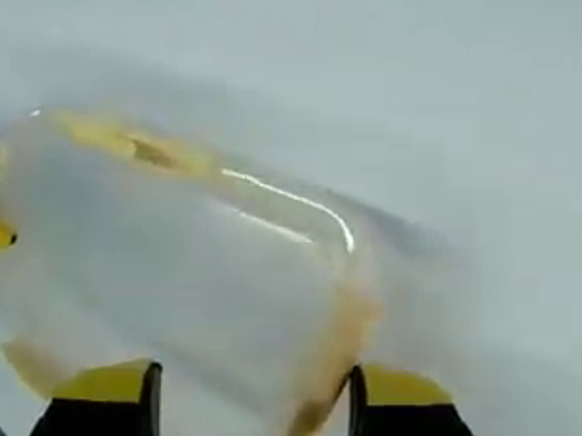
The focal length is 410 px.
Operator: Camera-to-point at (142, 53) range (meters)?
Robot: 0.23 m
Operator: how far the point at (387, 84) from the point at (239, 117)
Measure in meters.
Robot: 0.08 m
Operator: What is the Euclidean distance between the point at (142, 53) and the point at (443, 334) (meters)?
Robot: 0.23 m
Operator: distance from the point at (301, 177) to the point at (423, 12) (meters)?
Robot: 0.10 m
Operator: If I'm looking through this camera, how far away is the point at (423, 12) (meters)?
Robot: 0.17 m
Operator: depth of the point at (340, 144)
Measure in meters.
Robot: 0.19 m
